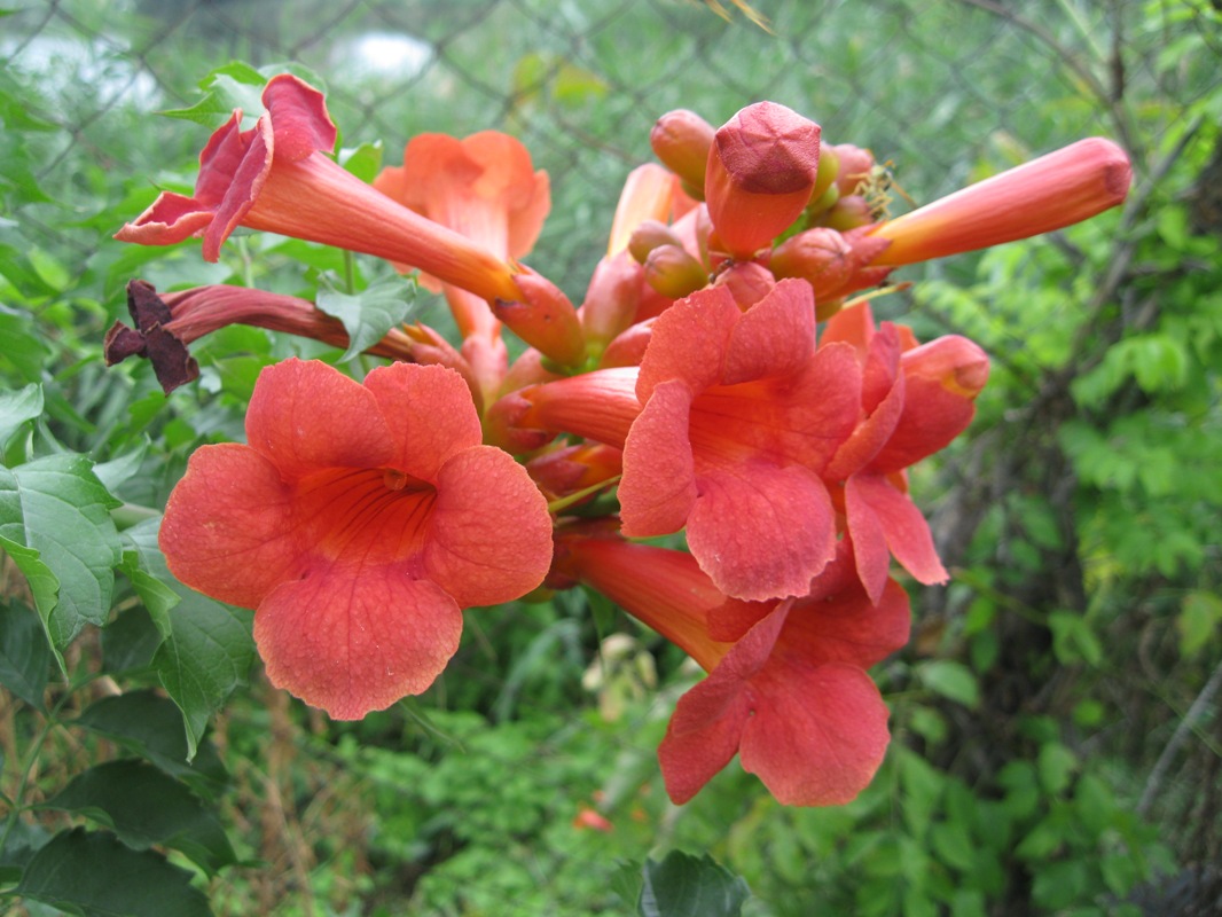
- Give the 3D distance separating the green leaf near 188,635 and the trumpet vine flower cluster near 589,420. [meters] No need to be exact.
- About 0.06 m, straight-line.
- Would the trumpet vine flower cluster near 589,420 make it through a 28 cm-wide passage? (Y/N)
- Y
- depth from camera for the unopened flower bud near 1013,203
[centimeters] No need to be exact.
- It's roughly 18 cm from the lens.
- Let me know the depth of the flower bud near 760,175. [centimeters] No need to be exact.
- 15 cm from the camera.
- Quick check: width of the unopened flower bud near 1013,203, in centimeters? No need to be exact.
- Close to 1 cm.
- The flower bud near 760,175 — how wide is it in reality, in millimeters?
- Looks like 15 mm.
